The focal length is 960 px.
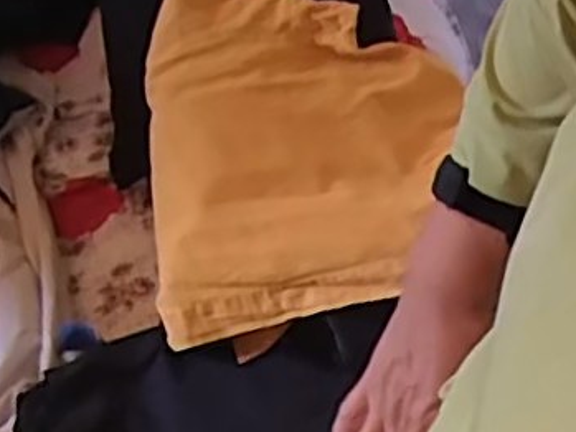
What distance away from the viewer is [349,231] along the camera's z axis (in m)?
0.725

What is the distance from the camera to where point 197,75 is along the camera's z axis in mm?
832

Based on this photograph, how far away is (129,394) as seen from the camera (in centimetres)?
75.8

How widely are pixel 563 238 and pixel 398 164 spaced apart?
519 millimetres

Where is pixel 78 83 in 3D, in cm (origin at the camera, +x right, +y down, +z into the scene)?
(-23.5, -14.9, 109.7)

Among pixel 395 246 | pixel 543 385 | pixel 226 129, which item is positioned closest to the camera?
pixel 543 385

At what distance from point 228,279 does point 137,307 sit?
190 millimetres

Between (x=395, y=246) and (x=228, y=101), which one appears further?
(x=228, y=101)

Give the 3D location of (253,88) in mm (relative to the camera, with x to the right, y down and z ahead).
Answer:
(-29, -109, 821)

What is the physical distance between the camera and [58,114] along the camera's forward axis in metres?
1.071

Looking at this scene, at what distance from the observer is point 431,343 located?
511 millimetres

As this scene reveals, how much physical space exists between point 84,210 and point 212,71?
23.4cm

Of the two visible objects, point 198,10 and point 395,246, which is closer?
point 395,246

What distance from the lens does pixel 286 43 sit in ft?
2.777

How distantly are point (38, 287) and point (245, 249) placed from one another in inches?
9.97

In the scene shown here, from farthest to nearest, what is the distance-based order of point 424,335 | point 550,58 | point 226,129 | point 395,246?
1. point 226,129
2. point 395,246
3. point 424,335
4. point 550,58

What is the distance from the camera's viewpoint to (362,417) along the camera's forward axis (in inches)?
21.93

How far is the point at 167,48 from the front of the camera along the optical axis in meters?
0.839

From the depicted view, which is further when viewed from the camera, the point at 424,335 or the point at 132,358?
the point at 132,358

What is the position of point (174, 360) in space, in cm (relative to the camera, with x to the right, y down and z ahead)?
(-9.2, 11.7, 77.2)

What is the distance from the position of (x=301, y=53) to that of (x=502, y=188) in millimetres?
409

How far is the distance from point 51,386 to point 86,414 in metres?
0.041

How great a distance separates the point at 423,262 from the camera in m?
0.509
